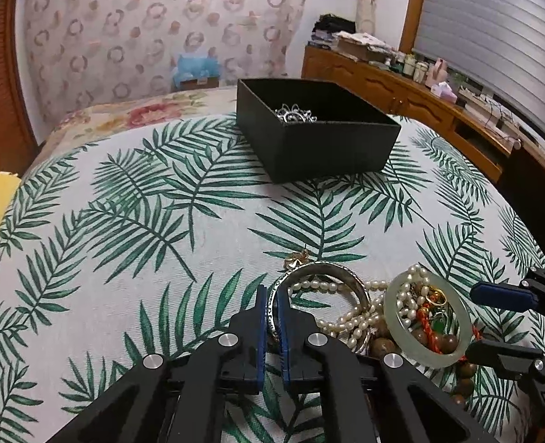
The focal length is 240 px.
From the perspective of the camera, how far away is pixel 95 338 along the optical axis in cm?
10.0

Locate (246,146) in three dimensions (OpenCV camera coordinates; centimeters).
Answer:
(-2.7, -7.8, 24.1)

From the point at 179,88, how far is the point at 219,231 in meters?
1.85

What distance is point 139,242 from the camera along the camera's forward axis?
149mm

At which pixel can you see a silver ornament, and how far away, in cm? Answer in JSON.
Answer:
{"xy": [296, 115], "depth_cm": 27.7}

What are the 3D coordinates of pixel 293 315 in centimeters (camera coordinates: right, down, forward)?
(0.9, 3.8, 9.2)

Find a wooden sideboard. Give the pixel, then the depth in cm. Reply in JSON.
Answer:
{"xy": [430, 98], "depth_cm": 101.1}

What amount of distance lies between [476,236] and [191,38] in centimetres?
211.0

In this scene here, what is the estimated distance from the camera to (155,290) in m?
0.13

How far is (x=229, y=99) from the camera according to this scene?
1094 mm

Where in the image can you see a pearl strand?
(351, 322)

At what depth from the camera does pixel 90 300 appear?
115 mm

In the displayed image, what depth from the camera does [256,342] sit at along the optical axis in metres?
0.08

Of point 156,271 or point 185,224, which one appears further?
point 185,224

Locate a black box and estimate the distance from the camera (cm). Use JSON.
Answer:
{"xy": [312, 137], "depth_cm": 17.5}

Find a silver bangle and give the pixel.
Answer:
(336, 275)

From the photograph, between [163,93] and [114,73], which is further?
[163,93]

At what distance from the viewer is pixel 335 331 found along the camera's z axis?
0.12 metres

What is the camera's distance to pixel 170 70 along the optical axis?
1552 mm

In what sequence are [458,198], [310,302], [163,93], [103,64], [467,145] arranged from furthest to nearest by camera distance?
[163,93] → [103,64] → [467,145] → [458,198] → [310,302]

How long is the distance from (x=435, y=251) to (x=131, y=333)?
0.23 m

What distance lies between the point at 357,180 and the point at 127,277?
0.687 feet

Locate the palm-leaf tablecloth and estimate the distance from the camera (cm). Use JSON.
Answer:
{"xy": [135, 240], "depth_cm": 15.0}
